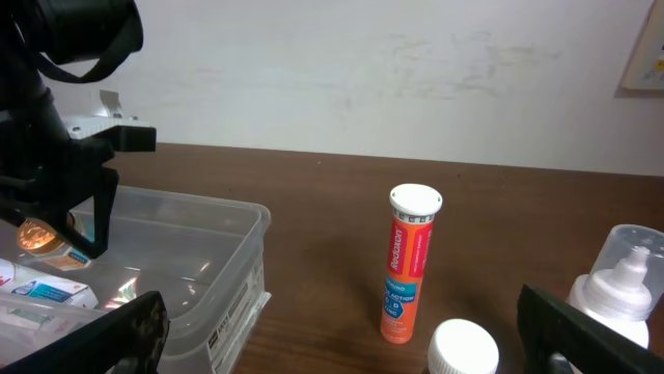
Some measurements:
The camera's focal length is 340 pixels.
Q1. Give the horizontal offset in the image from the fingertips to the white cap near (462, 347).
A1. Right by 6.0 cm.

Q2. Give the horizontal offset in the image from the fingertips to the container near (416, 201).
A2. Right by 5.6 cm.

Q3. Give the horizontal offset in the image from the fingertips to the white bottle near (616, 292).
A3. Right by 15.6 cm.

Q4. Need the vertical delta between the gripper's pointing axis and the white cap near (462, 347) in end-effector coordinates.
A4. Down by 5.8 cm.

Q5. find the forward offset of the white cap near (462, 347) from the fingertips along the tool axis
A5. Approx. 3.6 cm.

Q6. Robot, how far forward along the gripper's pointing direction is the white bottle near (616, 292) from your fingertips?
A6. Approx. 7.0 cm.

